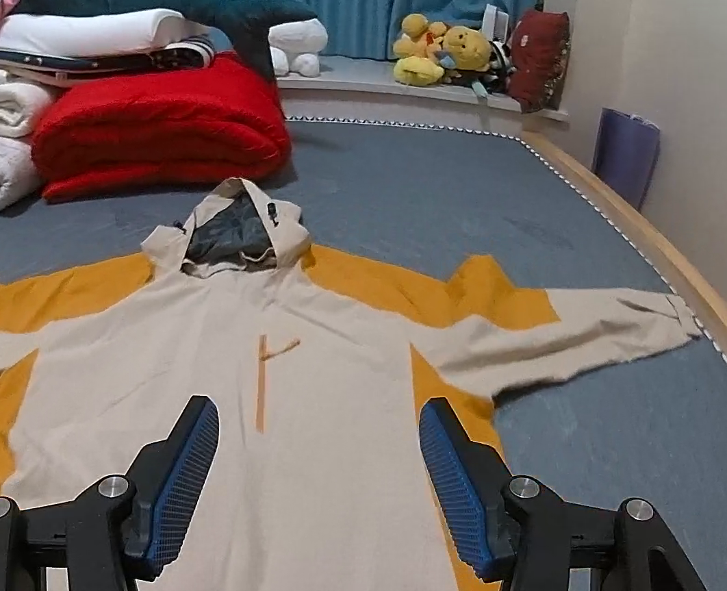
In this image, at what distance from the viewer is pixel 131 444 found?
359 millimetres

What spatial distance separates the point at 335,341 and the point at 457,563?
29.8 centimetres

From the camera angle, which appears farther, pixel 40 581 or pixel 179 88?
pixel 179 88

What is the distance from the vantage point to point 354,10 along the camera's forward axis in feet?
5.244

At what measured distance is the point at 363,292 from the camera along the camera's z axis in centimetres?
59.7

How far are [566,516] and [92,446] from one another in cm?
42.7

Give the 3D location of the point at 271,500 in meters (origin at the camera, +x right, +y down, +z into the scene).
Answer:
(-0.080, 0.186, 0.347)

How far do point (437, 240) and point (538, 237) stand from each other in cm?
22.8

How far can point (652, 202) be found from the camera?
1.148 metres

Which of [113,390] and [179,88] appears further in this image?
[179,88]

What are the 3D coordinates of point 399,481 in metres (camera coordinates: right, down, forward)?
(0.037, 0.177, 0.378)

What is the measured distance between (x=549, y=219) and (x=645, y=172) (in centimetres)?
58.3

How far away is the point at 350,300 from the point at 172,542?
1.684 feet

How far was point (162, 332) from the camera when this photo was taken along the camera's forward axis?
48.6 centimetres

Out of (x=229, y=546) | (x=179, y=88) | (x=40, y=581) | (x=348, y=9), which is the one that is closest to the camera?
(x=40, y=581)

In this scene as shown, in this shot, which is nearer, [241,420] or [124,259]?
[241,420]

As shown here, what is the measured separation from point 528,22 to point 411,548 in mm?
1559

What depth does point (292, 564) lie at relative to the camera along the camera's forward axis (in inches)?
11.83

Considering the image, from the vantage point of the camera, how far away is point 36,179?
74.8cm

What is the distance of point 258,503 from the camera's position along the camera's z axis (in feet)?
1.124

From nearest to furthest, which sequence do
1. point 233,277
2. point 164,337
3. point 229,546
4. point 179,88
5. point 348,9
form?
point 229,546 → point 164,337 → point 233,277 → point 179,88 → point 348,9

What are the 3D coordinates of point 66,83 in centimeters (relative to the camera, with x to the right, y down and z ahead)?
(-67.2, -49.8, 71.5)

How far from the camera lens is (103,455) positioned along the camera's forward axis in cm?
33.8
